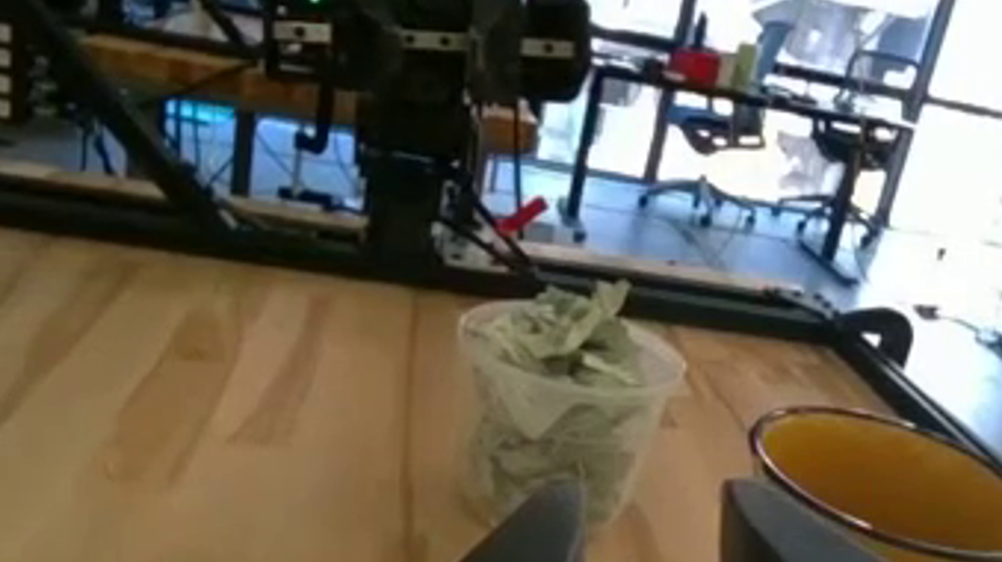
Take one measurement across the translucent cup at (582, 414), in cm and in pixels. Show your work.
True size ≈ 8.0 cm
Endpoints: (480, 411), (660, 417)
Apparent size = √((660 - 480)² + (417 - 411)²) = 180 px
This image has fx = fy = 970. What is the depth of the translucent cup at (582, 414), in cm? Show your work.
Distance from the camera = focal length × true size / apparent size = 970 × 8.0 / 180 = 43.1 cm
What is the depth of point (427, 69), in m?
0.571
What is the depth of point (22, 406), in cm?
45.7
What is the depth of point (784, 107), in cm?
425.9
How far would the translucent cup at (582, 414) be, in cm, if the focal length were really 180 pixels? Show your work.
Distance from the camera = focal length × true size / apparent size = 180 × 8.0 / 180 = 8.0 cm
